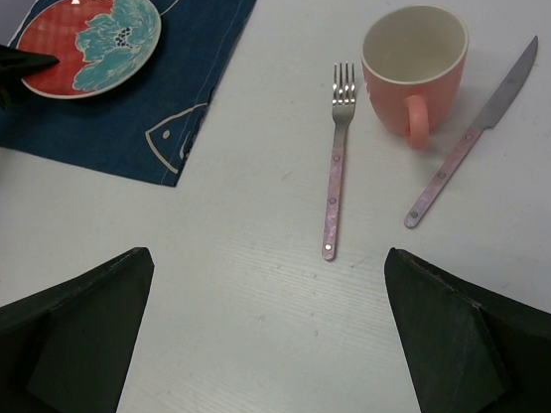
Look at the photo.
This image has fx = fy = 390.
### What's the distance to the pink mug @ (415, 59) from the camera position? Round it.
35cm

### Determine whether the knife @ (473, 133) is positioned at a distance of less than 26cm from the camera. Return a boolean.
False

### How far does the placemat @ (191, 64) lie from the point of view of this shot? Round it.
52cm

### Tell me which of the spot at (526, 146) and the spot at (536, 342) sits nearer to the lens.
The spot at (536, 342)

